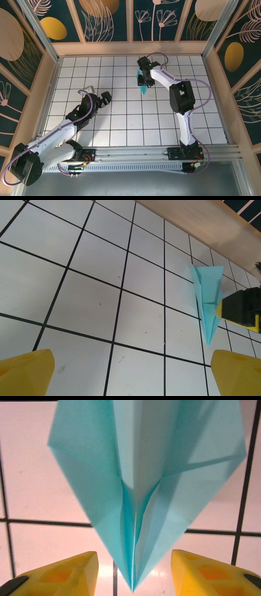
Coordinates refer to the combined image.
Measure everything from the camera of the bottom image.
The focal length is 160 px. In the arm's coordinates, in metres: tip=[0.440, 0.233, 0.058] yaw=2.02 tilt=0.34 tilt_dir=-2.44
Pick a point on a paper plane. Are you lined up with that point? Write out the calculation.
Paper plane: pixel (142, 461)
Where the gripper would land: (137, 540)
Gap right in the picture ≈ 0.005 m
Gap up in the picture ≈ 0.057 m
Picture right, in the arm's axes = (cos(yaw), sin(yaw)) = (cos(2.02), sin(2.02)) = (-0.434, 0.901)
Picture up, in the arm's axes = (-sin(yaw), cos(yaw)) = (-0.901, -0.434)
Move = gap right · picture right + gap up · picture up = 0.005 · (-0.434, 0.901) + 0.057 · (-0.901, -0.434) = (-0.054, -0.020) m
New position = tip + move = (0.440, 0.233) + (-0.054, -0.020) = (0.386, 0.213) m
Distance to move = √((-0.054)² + (-0.020)²) = 0.058 m
Lined up (within 0.02 m)? 0.058 ≥ 0.02, so no
